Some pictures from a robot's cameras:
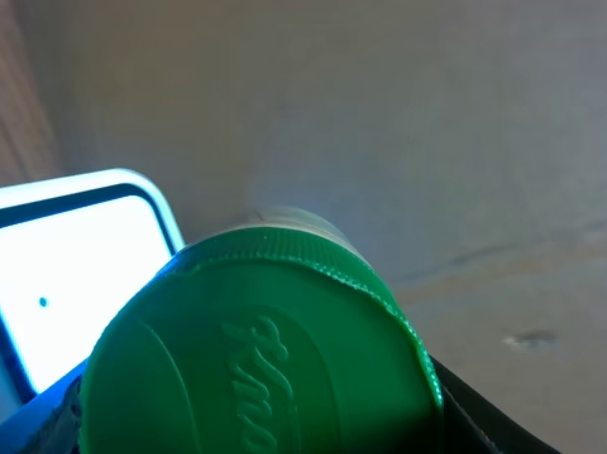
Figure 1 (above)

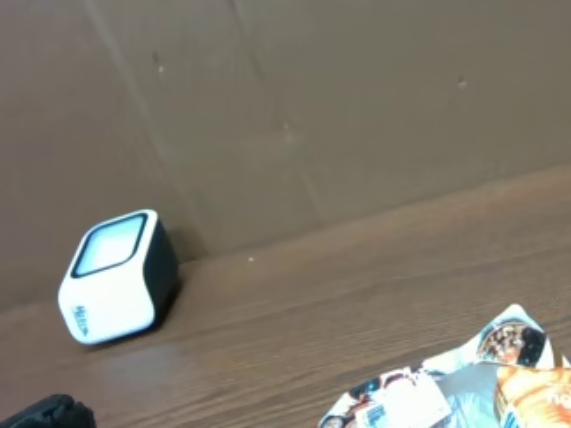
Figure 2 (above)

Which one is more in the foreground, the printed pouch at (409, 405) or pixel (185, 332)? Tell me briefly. Should be the printed pouch at (409, 405).
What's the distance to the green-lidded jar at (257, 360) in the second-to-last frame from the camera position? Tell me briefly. Somewhere near 0.07 metres.
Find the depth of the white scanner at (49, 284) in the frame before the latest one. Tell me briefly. 0.13 metres.
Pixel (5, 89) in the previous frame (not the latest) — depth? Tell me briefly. Depth: 0.23 metres.
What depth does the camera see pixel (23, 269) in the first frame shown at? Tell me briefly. About 0.12 metres.
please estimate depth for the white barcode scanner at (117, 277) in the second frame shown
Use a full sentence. The camera is 0.58 metres from the white barcode scanner at (117, 277) in the second frame shown.
